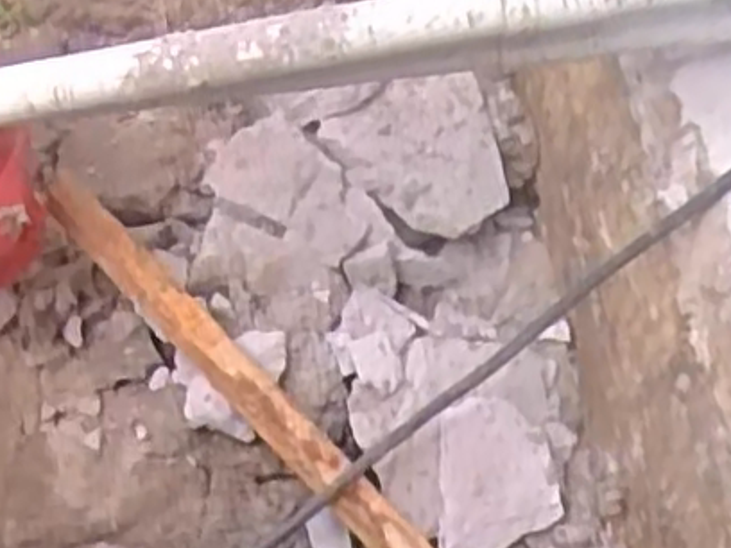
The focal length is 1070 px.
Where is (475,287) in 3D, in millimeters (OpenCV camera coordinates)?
(84, 10, 858)

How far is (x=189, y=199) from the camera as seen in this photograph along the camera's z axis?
83.0cm

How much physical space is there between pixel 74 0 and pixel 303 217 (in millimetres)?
331

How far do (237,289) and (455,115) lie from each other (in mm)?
222

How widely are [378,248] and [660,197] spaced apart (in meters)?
0.207

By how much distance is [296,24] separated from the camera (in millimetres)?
571

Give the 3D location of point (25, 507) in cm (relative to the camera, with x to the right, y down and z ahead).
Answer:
(-24.2, 16.8, 75.3)

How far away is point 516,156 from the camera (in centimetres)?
88.9

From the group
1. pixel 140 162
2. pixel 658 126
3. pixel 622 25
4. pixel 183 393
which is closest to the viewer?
pixel 622 25

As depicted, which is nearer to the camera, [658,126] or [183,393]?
[658,126]

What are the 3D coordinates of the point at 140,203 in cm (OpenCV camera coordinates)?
(-17.1, -5.4, 80.7)

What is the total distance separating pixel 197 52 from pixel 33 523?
36.0 centimetres

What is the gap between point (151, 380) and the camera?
760 mm

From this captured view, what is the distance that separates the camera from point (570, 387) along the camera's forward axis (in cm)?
81.3

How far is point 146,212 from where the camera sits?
0.810m

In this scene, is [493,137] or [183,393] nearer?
[183,393]

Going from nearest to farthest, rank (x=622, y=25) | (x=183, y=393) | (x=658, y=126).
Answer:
1. (x=622, y=25)
2. (x=658, y=126)
3. (x=183, y=393)

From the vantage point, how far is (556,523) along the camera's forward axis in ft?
2.481

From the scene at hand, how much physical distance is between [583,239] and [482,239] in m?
0.092

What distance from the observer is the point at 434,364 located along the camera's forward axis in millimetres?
762

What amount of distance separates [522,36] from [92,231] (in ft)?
1.029

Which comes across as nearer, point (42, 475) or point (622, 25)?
point (622, 25)

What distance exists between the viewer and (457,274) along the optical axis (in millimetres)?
849
